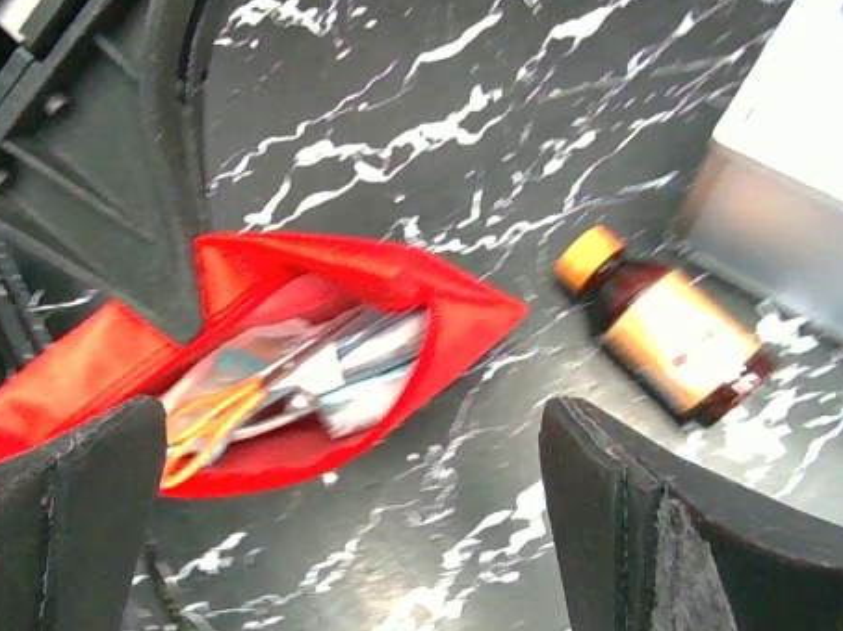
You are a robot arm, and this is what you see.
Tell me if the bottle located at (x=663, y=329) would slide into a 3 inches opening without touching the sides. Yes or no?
yes
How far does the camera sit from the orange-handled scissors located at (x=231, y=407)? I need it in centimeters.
25.1 centimeters
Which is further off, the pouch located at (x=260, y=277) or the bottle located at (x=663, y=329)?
the bottle
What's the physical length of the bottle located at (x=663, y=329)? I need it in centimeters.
9.8 centimeters
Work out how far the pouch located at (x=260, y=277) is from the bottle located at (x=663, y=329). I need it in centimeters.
17.5 centimeters
